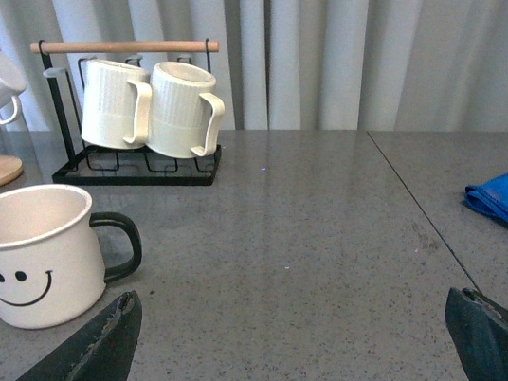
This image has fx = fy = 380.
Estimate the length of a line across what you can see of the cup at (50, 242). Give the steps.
True size ≈ 11.7 cm
Edges: (19, 189), (89, 308)
Apparent size = √((89 - 19)² + (308 - 189)²) = 138 px
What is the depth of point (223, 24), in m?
0.650
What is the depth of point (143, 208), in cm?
45.9
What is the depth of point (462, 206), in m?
0.465
